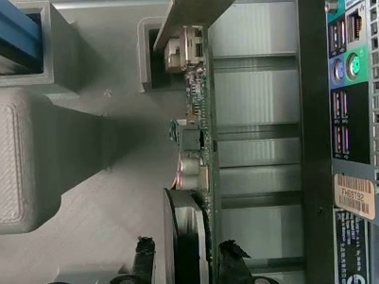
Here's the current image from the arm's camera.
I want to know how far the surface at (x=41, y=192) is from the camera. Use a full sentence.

From the lens, the surface at (x=41, y=192) is about 7.2 centimetres away.

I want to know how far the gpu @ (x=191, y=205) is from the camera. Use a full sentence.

From the lens, the gpu @ (x=191, y=205) is about 14.0 centimetres away.

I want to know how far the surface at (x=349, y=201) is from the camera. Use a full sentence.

From the lens, the surface at (x=349, y=201) is about 18.7 centimetres away.

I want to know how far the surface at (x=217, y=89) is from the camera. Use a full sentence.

From the lens, the surface at (x=217, y=89) is about 21.8 centimetres away.

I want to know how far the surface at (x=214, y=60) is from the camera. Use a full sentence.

From the lens, the surface at (x=214, y=60) is about 21.8 centimetres away.

